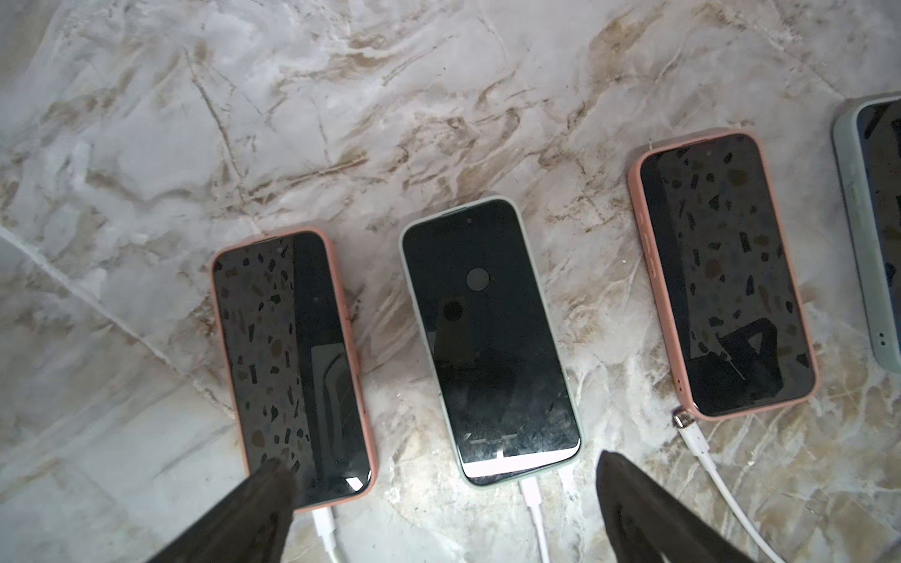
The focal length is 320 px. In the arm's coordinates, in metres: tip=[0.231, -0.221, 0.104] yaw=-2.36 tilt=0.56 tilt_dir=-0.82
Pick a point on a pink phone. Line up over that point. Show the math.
Pink phone: at (289, 350)
Spot straight below the gripper: (443, 402)
Gap right in the image ≈ -0.088 m
Gap up in the image ≈ 0.027 m
Image right, in the arm's axes = (cos(yaw), sin(yaw)) = (cos(-2.36), sin(-2.36)) = (-0.710, -0.704)
Image up, in the arm's axes = (-sin(yaw), cos(yaw)) = (0.704, -0.710)
Move = gap right × image right + gap up × image up = -0.088 × (-0.710, -0.704) + 0.027 × (0.704, -0.710) = (0.081, 0.043) m
New position = tip + move = (0.231, -0.221) + (0.081, 0.043) = (0.312, -0.178) m
Distance to move = √(0.081² + 0.043²) = 0.092 m
Lined up to begin with (within 0.02 m)? 0.092 ≥ 0.02, so no
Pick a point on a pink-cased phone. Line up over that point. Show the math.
Pink-cased phone: at (636, 190)
Spot straight below the gripper: (443, 402)
Gap right in the image ≈ 0.114 m
Gap up in the image ≈ 0.114 m
Image right, in the arm's axes = (cos(yaw), sin(yaw)) = (cos(-2.36), sin(-2.36)) = (-0.710, -0.704)
Image up, in the arm's axes = (-sin(yaw), cos(yaw)) = (0.704, -0.710)
Move = gap right × image right + gap up × image up = 0.114 × (-0.710, -0.704) + 0.114 × (0.704, -0.710) = (-0.001, -0.161) m
New position = tip + move = (0.231, -0.221) + (-0.001, -0.161) = (0.230, -0.382) m
Distance to move = √((-0.001)² + (-0.161)²) = 0.161 m
Lined up to begin with (within 0.02 m)? 0.161 ≥ 0.02, so no
